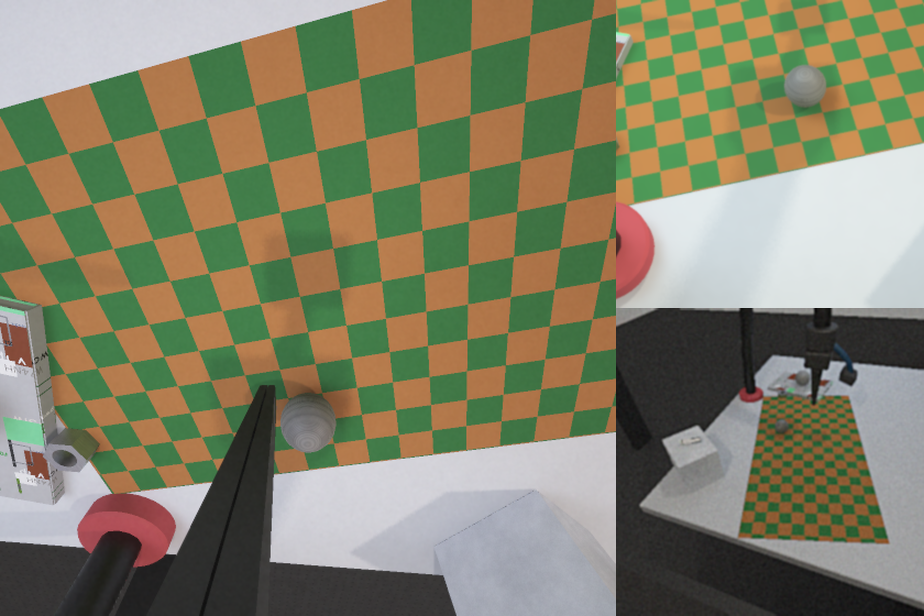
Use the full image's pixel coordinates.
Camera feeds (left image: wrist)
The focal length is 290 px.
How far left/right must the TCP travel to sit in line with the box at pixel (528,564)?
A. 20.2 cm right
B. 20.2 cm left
A.
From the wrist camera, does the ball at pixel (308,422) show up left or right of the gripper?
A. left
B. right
B.
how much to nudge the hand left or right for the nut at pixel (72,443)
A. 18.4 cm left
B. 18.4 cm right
A.
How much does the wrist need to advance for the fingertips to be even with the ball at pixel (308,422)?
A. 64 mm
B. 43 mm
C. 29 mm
A.
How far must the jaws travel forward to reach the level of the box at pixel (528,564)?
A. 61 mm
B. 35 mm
A.
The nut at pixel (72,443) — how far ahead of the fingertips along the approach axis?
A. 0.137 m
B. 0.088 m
B.
